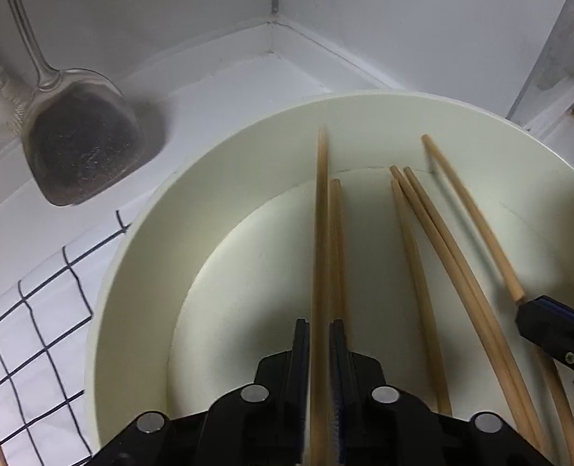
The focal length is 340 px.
As for the point at [86, 20] and the point at [68, 397], the farther away is the point at [86, 20].
The Euclidean distance from the point at [259, 278] to the point at [128, 241] measures 7.5 centimeters.
In the depth comparison of the point at [128, 241] and the point at [291, 226], the closer one is the point at [128, 241].
Relative to the camera, the point at [259, 278] sits at a depth of 17.7 centimeters.
Looking through the camera, the point at [282, 440] is about 6.6 centimeters away.
From where the picture was taken, the point at [462, 237] is about 18.6 centimeters away.
